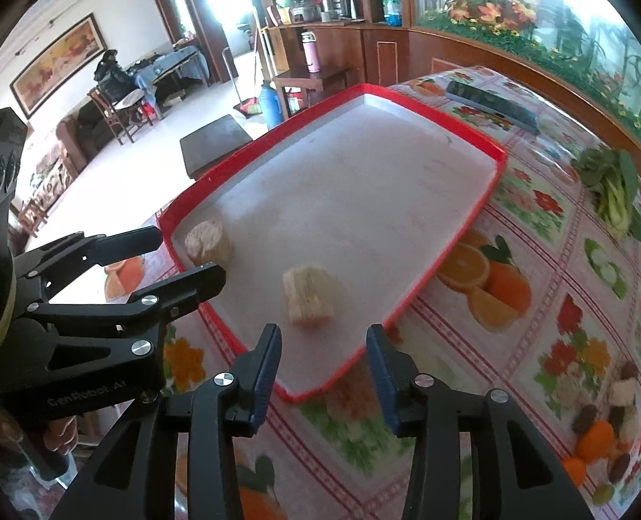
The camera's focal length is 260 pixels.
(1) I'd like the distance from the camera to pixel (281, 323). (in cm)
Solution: 17.1 cm
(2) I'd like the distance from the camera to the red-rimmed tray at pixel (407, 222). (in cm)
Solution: 19.8 cm
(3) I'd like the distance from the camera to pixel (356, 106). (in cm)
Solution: 29.0 cm
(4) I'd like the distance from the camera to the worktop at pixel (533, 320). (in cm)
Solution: 14.4 cm
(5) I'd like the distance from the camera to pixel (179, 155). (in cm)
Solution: 179.1 cm
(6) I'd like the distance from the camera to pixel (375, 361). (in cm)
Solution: 9.6 cm
